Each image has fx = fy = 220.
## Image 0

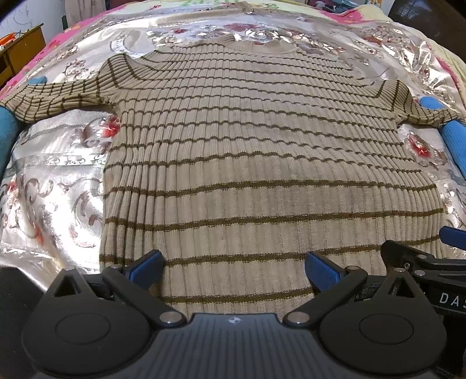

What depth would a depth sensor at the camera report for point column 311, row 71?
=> 11.2 inches.
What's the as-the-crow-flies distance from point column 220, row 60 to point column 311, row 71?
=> 5.7 inches.
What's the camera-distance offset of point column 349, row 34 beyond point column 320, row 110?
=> 11.7 inches.
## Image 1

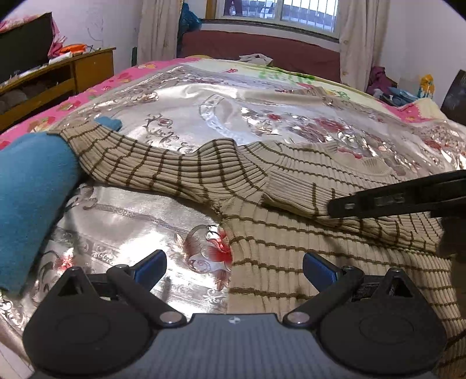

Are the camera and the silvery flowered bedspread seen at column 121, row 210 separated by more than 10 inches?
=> No.
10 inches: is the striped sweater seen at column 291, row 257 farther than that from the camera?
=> No.
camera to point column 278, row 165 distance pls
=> 11.6 inches.
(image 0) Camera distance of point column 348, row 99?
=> 10.1 inches.
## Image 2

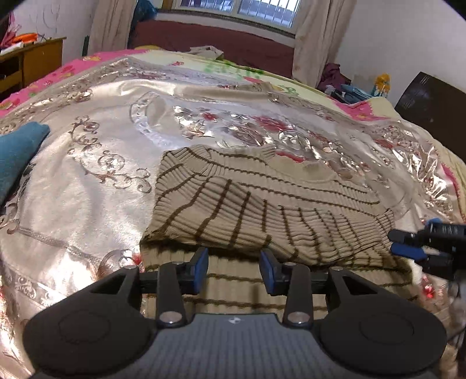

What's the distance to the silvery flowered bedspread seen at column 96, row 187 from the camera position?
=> 8.3 inches.
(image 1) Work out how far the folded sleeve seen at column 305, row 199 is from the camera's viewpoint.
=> 9.5 inches.
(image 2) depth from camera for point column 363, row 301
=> 2.4 inches.
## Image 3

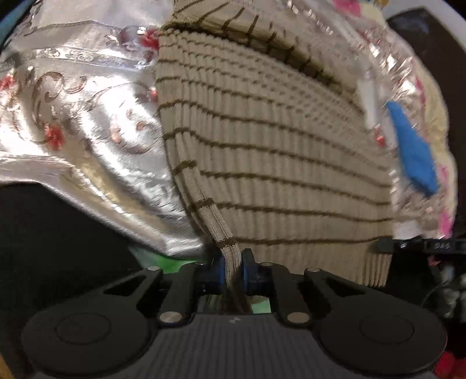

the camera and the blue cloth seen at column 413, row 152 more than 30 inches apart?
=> No.
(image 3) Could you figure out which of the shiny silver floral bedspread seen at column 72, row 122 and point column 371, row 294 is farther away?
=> The shiny silver floral bedspread seen at column 72, row 122.
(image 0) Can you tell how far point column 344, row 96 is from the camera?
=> 10.2 inches.
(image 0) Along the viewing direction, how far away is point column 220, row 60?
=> 10.9 inches.
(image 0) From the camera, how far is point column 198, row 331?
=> 2.1 inches.
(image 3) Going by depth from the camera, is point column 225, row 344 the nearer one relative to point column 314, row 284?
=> Yes.
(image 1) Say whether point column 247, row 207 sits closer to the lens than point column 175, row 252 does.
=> No.
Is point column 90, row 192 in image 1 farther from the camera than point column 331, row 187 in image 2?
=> No.
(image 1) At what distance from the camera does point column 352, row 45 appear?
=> 55.1 inches.
